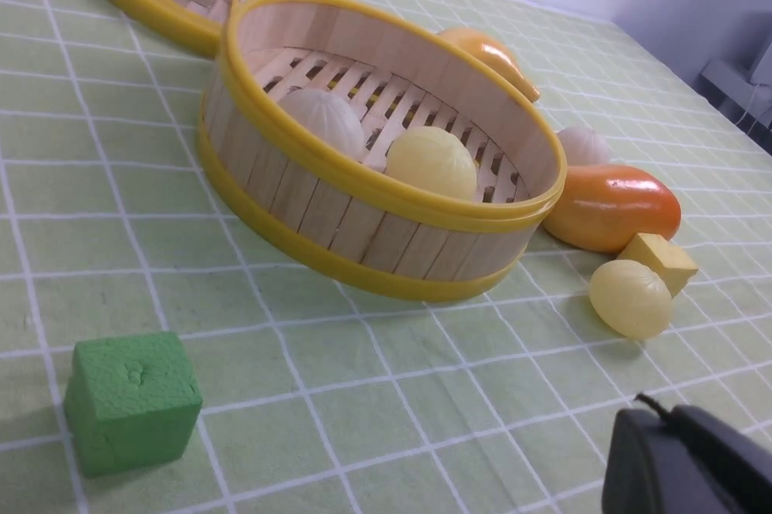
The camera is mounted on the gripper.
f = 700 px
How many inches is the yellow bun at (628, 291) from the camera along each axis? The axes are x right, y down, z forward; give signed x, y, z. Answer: (5.7, 0.1, 16.5)
